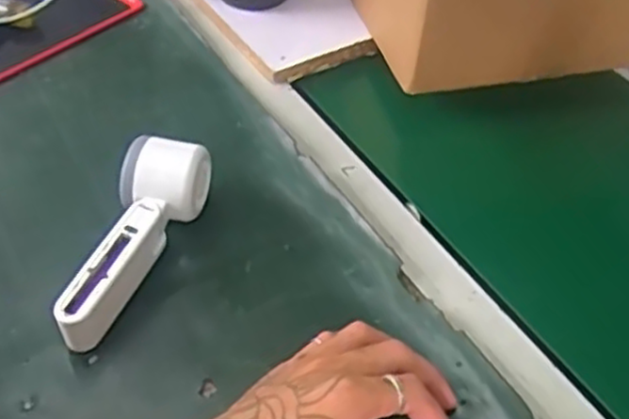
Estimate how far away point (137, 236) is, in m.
0.493
